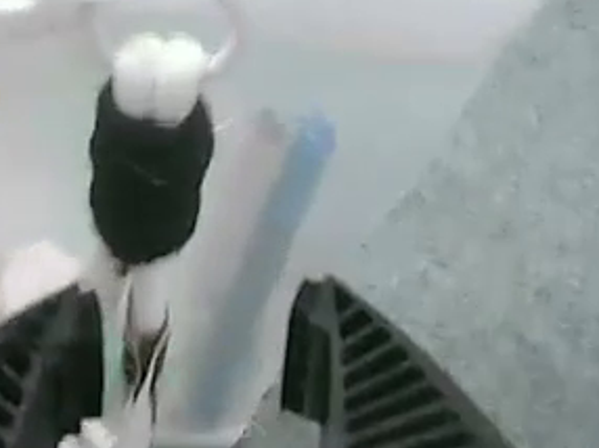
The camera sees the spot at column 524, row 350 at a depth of 0.356 metres.
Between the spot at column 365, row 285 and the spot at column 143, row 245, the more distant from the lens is the spot at column 365, row 285.
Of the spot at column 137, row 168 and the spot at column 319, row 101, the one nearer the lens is the spot at column 137, row 168.
